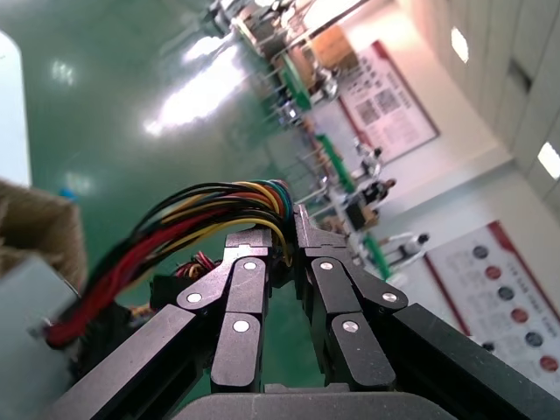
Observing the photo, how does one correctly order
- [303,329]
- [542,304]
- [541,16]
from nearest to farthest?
[303,329], [541,16], [542,304]

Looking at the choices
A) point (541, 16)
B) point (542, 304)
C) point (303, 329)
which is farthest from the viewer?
point (542, 304)

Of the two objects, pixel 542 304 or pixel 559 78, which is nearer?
pixel 559 78

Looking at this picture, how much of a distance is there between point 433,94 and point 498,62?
2.41 meters

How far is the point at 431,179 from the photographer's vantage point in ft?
29.10

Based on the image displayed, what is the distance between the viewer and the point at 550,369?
24.225 feet

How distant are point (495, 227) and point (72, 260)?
9.13 m

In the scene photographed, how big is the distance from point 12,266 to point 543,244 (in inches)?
367.04

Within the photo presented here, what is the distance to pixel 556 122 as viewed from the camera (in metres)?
6.09

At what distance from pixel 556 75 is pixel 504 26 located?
3.786ft

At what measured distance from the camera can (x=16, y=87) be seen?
903 millimetres

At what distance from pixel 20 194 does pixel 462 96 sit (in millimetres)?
9957

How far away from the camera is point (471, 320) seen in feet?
26.36

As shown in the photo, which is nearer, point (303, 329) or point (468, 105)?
point (303, 329)

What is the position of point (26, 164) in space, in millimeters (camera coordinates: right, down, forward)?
(-582, -106, 836)

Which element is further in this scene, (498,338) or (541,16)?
(498,338)

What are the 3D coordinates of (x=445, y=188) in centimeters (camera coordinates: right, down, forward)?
(364.2, -47.2, 865.4)

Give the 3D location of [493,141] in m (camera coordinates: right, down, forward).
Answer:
(4.632, -1.493, 8.573)

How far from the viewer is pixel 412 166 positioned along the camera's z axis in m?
9.06

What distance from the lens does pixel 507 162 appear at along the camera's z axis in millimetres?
8393

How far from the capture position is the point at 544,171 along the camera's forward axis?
287.37 inches

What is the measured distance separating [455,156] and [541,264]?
9.125ft

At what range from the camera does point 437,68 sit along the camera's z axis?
30.363 feet
